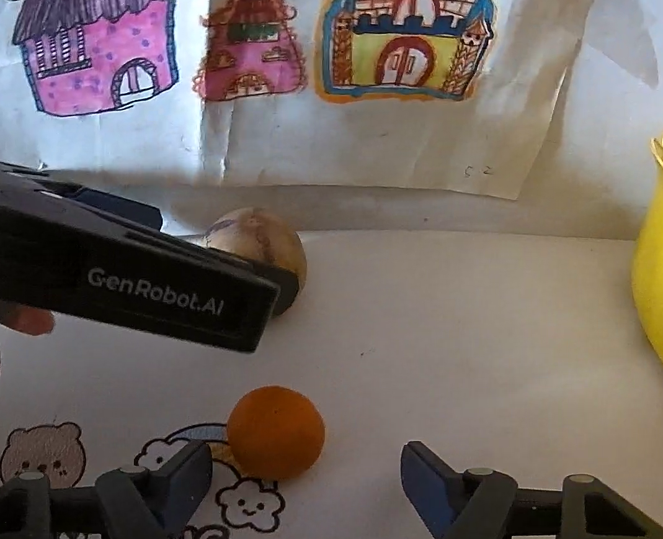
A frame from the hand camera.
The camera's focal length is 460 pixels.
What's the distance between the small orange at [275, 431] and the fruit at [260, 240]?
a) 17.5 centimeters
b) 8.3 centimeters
b

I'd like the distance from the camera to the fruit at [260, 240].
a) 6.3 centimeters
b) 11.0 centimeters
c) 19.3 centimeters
c

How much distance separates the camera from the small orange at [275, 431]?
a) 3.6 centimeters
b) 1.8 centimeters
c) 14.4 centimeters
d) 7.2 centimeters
c

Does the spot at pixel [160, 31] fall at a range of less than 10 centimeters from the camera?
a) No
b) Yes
a

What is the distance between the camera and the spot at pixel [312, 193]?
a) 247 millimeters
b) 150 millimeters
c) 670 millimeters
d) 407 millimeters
a

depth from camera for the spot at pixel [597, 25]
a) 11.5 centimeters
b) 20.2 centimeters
b

